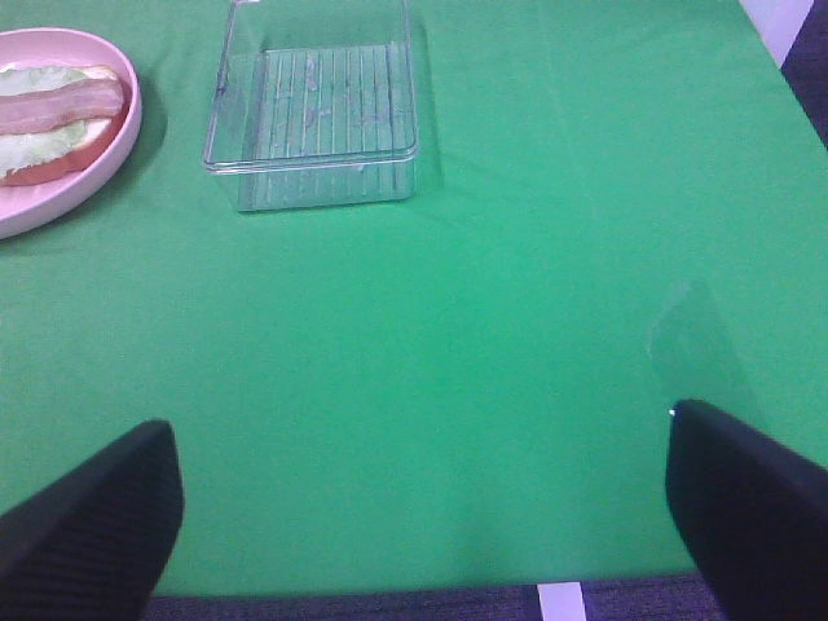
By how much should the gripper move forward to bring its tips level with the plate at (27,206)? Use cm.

Approx. 30.0 cm.

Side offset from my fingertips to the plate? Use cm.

23.3 cm to the left.

